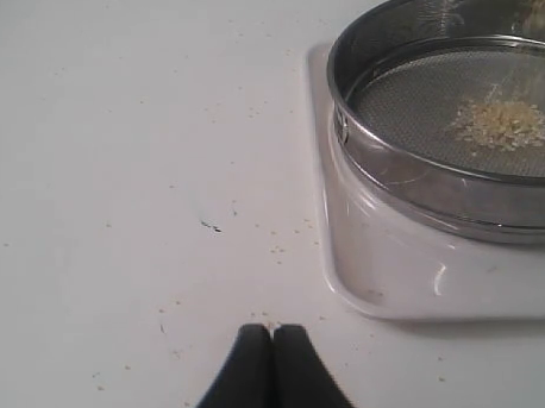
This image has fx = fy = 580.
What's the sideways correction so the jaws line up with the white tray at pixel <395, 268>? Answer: My estimate is 6.6 centimetres to the right.
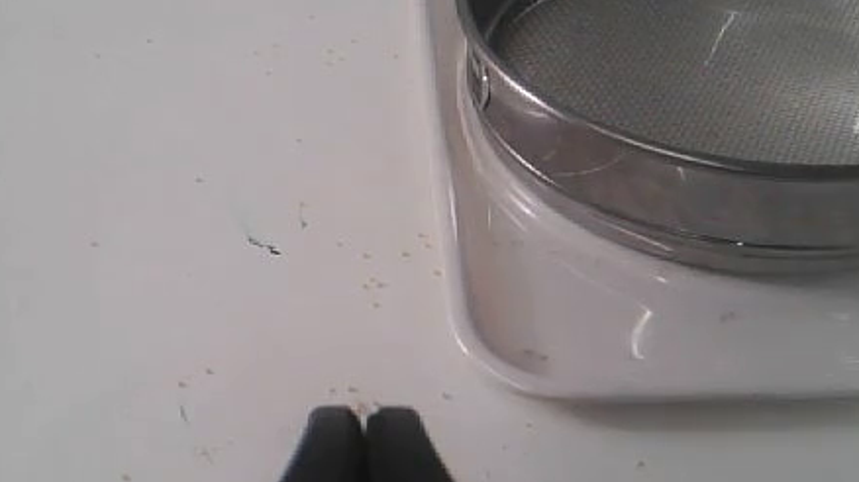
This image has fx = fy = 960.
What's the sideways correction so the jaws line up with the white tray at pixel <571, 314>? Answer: My estimate is 6.8 centimetres to the right.
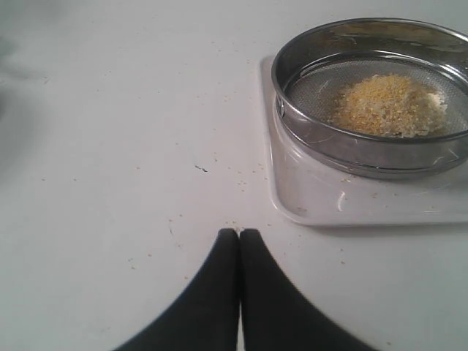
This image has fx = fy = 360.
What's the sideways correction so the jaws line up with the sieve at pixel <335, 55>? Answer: My estimate is 11.9 centimetres to the right.
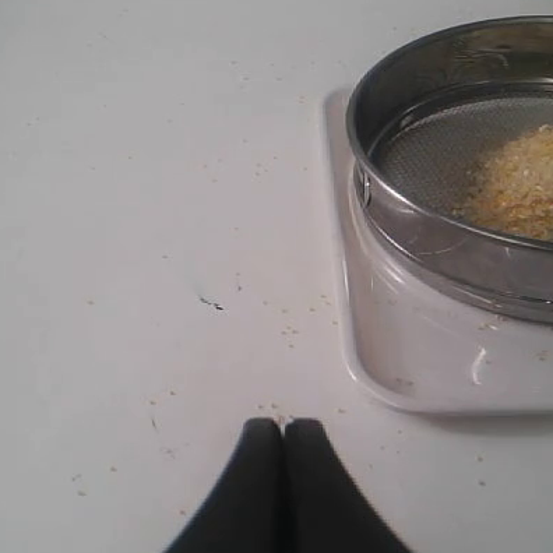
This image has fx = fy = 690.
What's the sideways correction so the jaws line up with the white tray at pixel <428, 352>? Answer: My estimate is 6.6 centimetres to the right.
